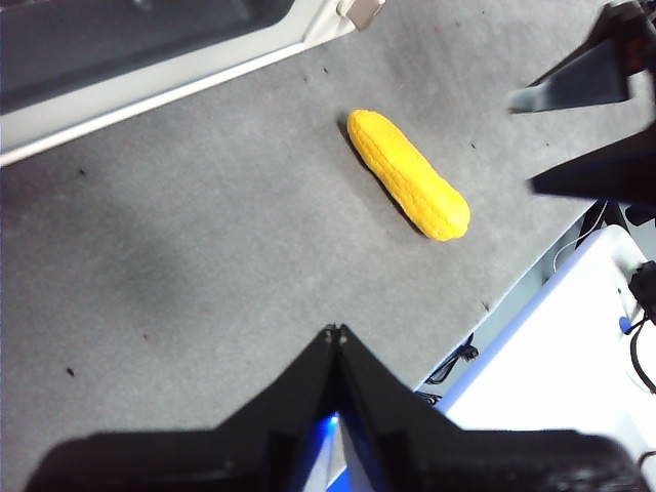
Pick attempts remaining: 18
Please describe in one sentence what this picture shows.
A yellow, elongated object lies on a speckled grey surface, with dark gripper parts at the edges of the view and a white object and cables at the lower right.
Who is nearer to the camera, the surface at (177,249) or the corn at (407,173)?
surface at (177,249)
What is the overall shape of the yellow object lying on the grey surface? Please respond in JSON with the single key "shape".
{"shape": "elongated with rounded ends"}
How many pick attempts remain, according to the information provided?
18 pick attempts
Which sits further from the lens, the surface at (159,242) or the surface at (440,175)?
surface at (440,175)
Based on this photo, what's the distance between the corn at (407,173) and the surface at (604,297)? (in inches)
10.5
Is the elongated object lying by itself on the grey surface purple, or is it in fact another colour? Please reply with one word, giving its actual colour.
Yellow
